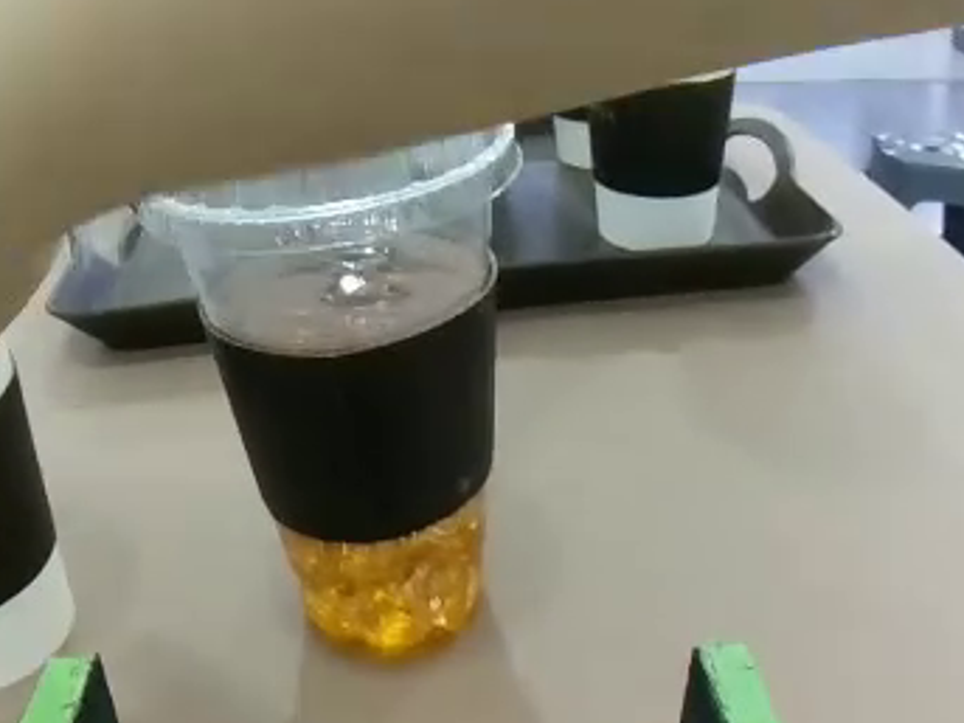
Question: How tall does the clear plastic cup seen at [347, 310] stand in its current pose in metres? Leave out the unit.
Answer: 0.147

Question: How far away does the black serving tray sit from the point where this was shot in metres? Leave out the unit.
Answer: 0.525

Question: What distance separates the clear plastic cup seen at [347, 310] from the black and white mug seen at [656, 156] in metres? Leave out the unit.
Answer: 0.300

